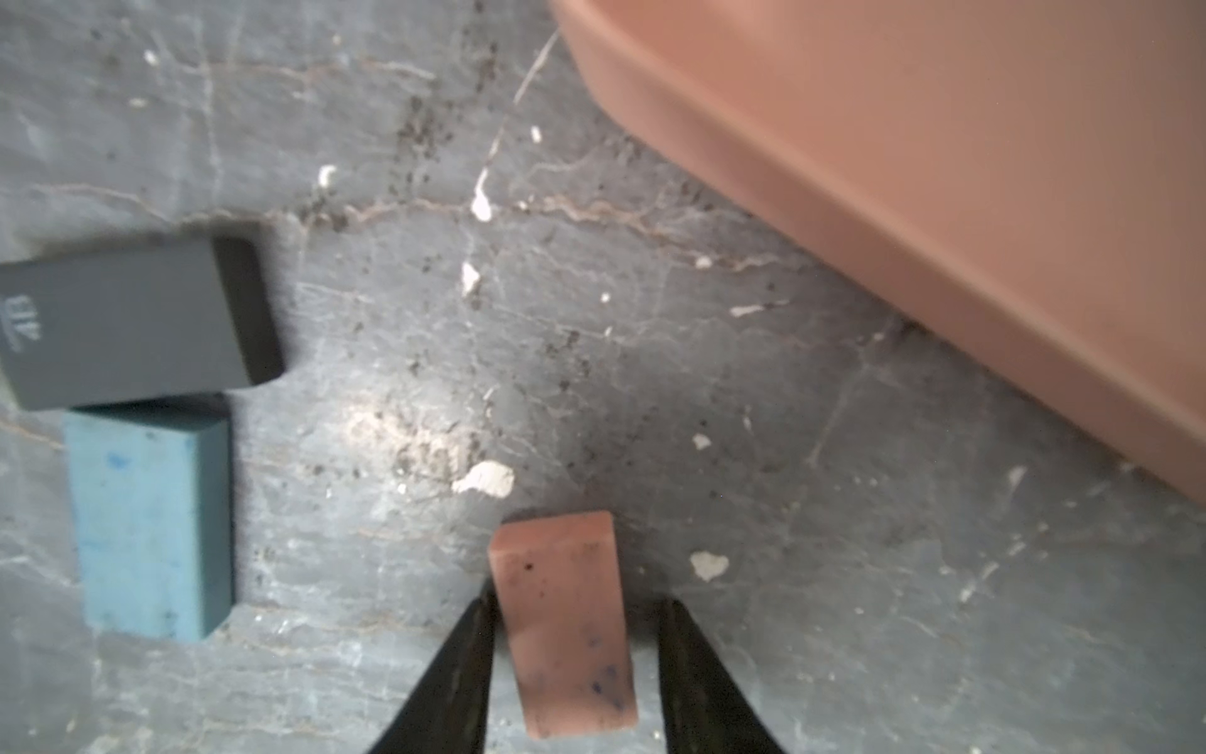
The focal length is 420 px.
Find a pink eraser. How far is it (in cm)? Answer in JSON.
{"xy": [554, 567], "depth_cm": 8.4}
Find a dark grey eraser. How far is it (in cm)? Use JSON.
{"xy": [148, 320], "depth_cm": 7.4}
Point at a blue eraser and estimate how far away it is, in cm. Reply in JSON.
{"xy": [148, 453], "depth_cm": 8.0}
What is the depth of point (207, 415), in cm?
8.6
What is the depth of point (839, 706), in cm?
10.4
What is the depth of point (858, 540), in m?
0.094
